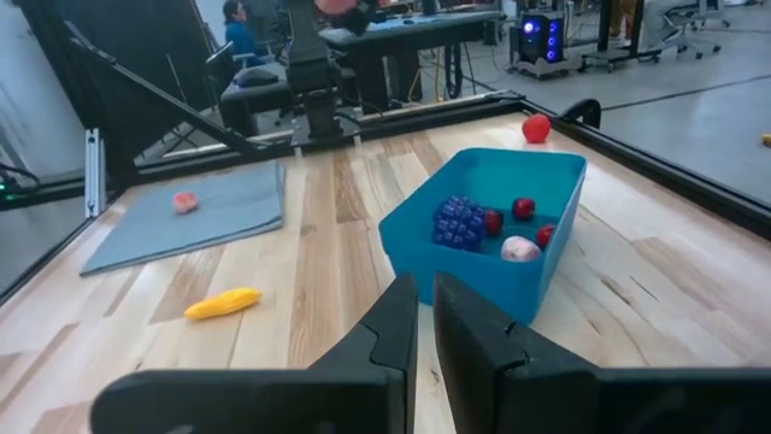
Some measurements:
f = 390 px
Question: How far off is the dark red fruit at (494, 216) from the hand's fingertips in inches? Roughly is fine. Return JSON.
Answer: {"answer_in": 11}

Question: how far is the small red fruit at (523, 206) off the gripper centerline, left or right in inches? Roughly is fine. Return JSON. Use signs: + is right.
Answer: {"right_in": 5}

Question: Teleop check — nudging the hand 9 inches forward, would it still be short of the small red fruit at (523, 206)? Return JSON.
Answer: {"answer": true}

